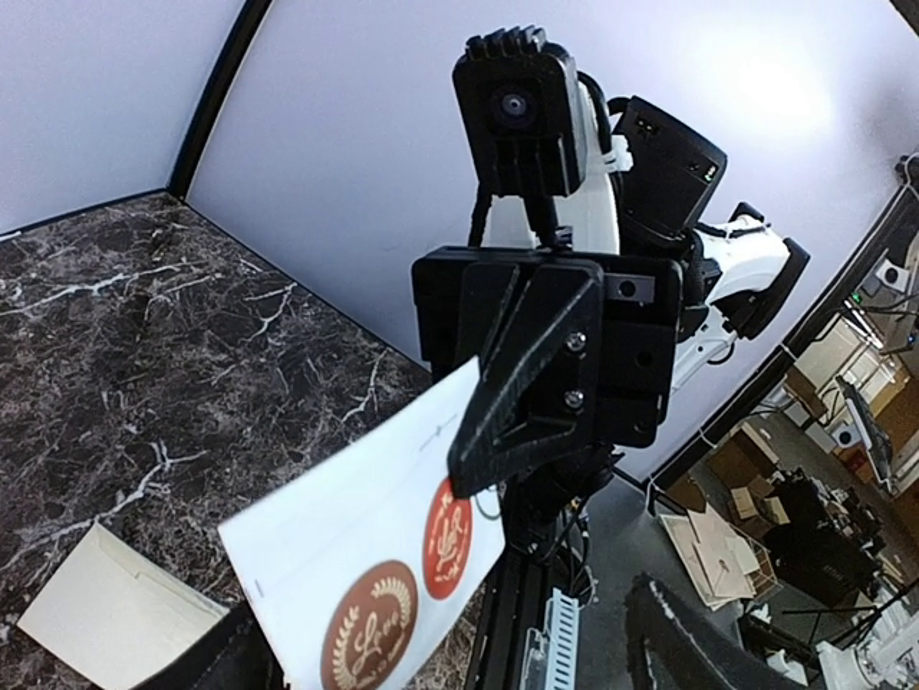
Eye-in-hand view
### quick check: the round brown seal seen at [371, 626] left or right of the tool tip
Left

